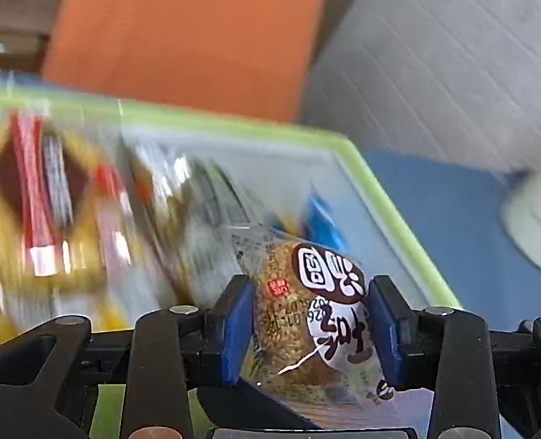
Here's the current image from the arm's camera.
In this photo, of the surface at [337, 328] and the surface at [487, 413], the more distant one is the surface at [337, 328].
The z-distance from the camera to the surface at [342, 333] is fifteen centimetres.
Measured from the camera, the surface at [112, 17] is sixty-one centimetres away.
The real-world distance between the surface at [487, 413] and the surface at [324, 21] is approximately one hundred eighteen centimetres.
The estimated depth of the surface at [18, 128] from the camera is twenty-two centimetres.
